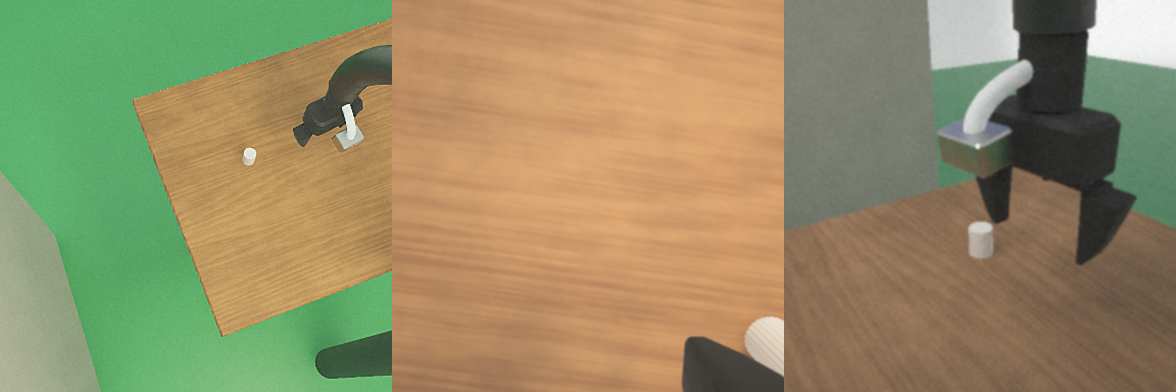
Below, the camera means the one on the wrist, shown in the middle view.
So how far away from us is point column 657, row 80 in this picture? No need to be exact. 6 inches
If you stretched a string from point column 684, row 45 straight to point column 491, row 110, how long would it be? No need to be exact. 4 inches
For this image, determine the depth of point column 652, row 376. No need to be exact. 7 inches
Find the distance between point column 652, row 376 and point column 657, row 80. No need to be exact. 6 inches
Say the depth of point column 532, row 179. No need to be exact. 6 inches
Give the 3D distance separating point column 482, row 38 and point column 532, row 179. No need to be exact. 3 inches
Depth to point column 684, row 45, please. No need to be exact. 6 inches
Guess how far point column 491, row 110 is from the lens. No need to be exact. 6 inches
